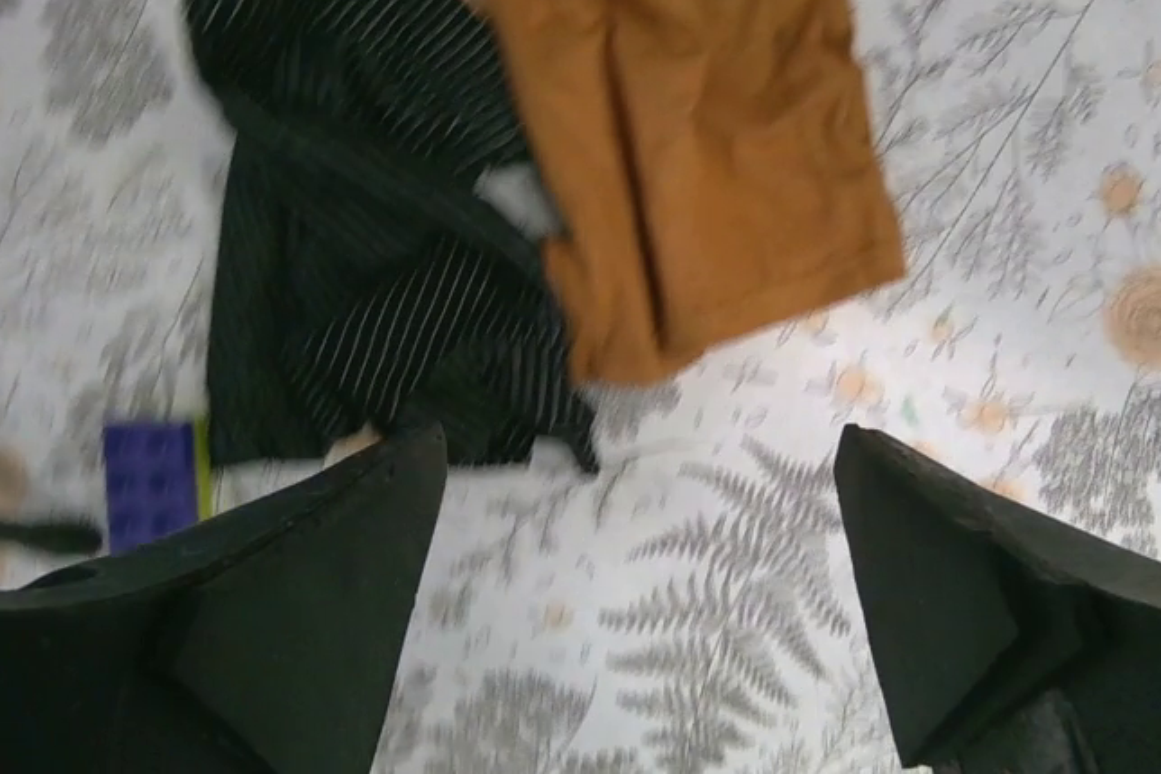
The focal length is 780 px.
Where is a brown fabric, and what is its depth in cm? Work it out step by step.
Position in the image: (666, 11)
Edges: (534, 151), (863, 86)
Size in the image = √((863 − 534)² + (151 − 86)²) = 335 px
True size ≈ 13.0 cm
Distance from the camera = focal length × true size ÷ size in the image = 780 × 13.0 ÷ 335 = 30.3 cm
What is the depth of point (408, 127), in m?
0.287
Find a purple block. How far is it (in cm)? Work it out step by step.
Position in the image: (150, 448)
Edges: (107, 488), (197, 483)
Size in the image = √((197 − 107)² + (488 − 483)²) = 90 px
True size ≈ 3.4 cm
Distance from the camera = focal length × true size ÷ size in the image = 780 × 3.4 ÷ 90 = 29.5 cm
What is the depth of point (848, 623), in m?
0.327
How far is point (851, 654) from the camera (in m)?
0.328
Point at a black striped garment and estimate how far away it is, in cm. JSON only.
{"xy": [384, 305], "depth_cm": 27.5}
